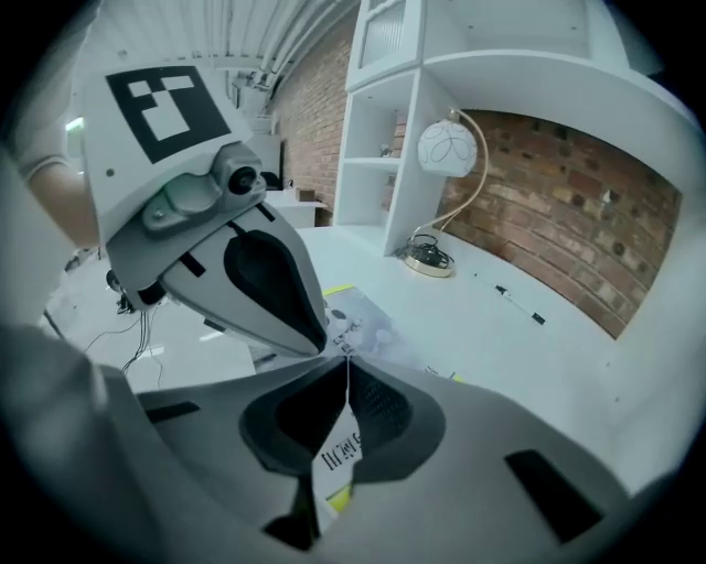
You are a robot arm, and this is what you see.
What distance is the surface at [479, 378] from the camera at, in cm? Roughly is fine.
17 cm
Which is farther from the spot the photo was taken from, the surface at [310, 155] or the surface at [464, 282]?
the surface at [310, 155]
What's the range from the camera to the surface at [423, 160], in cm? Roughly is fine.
31 cm
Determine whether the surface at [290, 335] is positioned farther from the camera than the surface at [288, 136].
no
